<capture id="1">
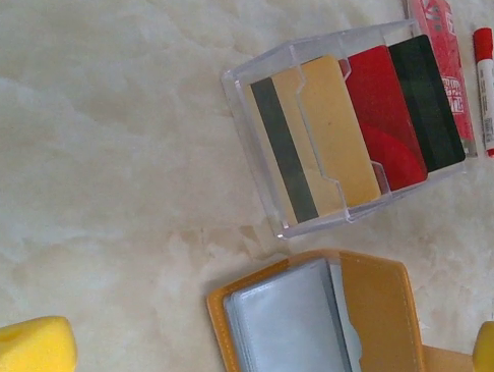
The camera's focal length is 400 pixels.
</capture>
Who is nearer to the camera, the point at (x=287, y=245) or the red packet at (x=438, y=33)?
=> the point at (x=287, y=245)
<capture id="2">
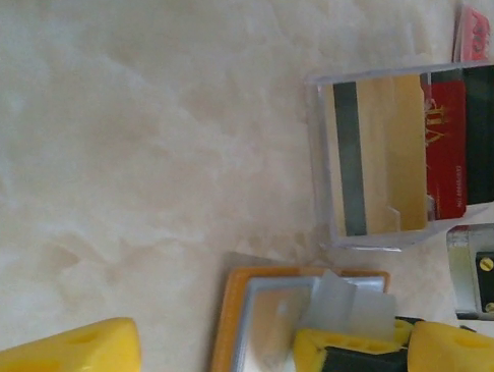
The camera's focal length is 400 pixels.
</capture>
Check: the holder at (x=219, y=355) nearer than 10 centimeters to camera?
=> nope
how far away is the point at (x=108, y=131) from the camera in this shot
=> 15.7 centimeters
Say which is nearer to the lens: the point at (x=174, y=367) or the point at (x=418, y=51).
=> the point at (x=174, y=367)
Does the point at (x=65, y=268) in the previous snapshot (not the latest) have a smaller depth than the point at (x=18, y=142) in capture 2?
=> nope
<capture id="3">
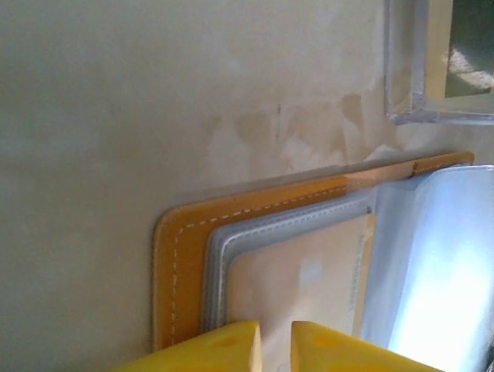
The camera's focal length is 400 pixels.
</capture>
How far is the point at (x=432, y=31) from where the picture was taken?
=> 10.5 centimeters
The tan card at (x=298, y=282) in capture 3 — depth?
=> 10.0 centimeters
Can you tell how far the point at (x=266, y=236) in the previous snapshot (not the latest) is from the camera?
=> 21.8 centimeters
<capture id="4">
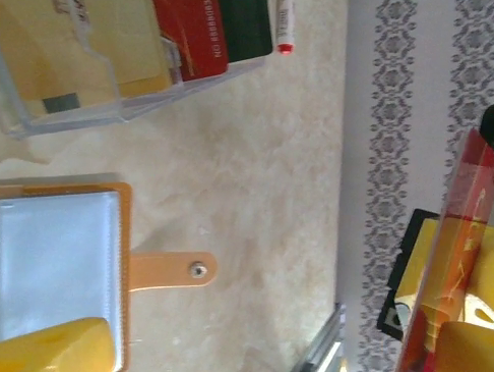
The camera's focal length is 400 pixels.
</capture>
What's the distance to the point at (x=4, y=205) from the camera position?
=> 15.5 centimeters
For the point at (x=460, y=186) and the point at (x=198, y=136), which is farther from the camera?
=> the point at (x=198, y=136)
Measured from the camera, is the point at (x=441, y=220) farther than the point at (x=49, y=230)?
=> nope
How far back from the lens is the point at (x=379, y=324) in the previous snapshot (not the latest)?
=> 14.4 centimeters
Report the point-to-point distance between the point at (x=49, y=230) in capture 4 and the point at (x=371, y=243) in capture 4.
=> 65.4 centimeters
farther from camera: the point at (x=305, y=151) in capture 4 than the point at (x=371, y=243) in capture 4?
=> nope
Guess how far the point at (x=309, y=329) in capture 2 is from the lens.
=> 22.4 centimeters
